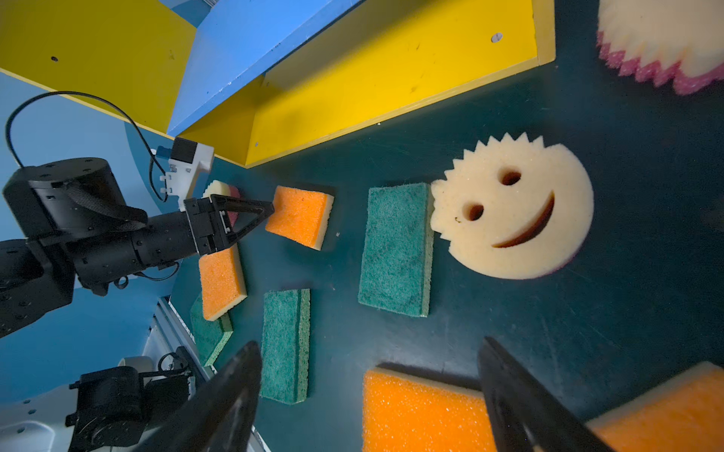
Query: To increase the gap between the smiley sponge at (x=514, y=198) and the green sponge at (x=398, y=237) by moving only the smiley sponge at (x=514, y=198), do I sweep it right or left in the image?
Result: right
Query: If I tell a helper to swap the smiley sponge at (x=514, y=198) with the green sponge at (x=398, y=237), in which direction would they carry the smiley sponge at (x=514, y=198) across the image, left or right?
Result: left
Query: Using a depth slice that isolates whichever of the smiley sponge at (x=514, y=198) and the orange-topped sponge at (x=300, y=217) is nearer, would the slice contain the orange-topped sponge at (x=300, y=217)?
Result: no
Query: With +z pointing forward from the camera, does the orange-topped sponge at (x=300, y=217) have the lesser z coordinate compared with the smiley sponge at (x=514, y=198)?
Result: no
